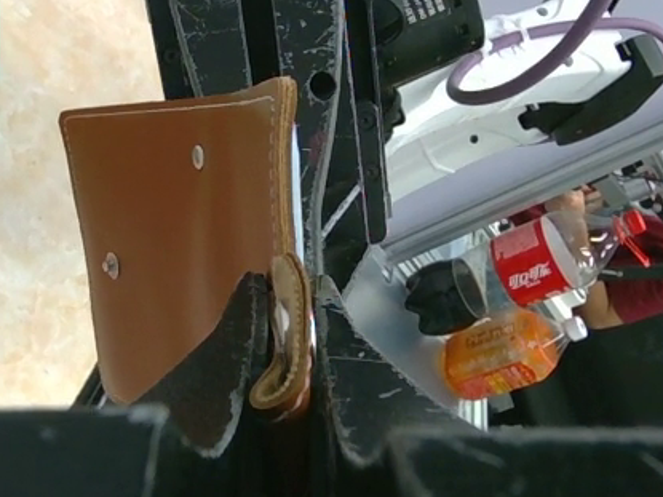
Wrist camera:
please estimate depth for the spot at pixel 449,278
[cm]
Maybe 99.8 centimetres.
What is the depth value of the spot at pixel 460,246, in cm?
110.0 centimetres, roughly.
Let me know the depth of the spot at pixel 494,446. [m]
0.041 metres.
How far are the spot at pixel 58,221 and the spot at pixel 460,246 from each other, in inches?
About 27.3 inches.
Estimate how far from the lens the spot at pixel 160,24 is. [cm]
Somewhere near 21.2 centimetres.
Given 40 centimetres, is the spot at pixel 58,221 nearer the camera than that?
no
